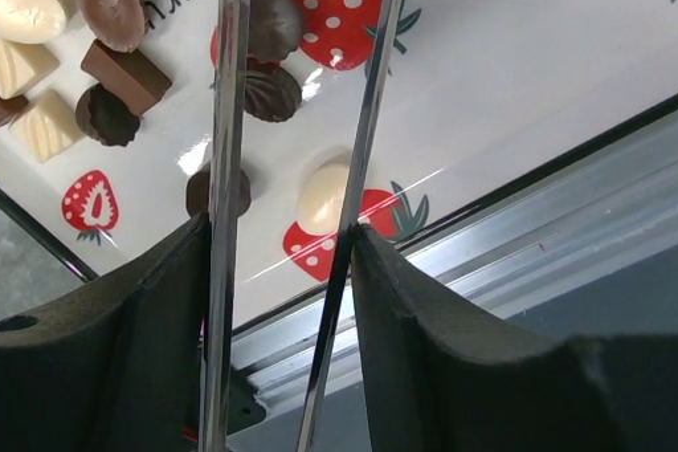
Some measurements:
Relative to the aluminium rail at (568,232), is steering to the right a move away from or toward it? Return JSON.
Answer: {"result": "toward"}
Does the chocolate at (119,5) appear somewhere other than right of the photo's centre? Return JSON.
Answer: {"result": "yes"}
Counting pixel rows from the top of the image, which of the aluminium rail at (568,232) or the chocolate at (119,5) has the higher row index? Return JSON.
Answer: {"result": "the aluminium rail"}
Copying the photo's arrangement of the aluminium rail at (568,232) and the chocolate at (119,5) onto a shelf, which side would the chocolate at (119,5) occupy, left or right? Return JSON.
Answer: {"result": "left"}
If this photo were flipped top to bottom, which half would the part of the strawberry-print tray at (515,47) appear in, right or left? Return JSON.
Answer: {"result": "right"}
